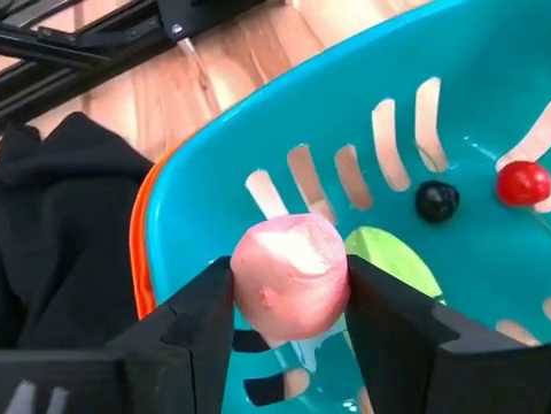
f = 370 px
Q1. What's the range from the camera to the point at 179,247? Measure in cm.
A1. Roughly 17.0cm.

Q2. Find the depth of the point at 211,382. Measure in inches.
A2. Roughly 2.9in.

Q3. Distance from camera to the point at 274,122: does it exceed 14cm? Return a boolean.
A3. True

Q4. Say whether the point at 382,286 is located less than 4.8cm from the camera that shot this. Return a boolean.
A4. False

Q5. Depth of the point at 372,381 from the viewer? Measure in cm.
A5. Roughly 8.4cm.

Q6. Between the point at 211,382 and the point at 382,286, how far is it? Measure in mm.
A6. Roughly 42mm.

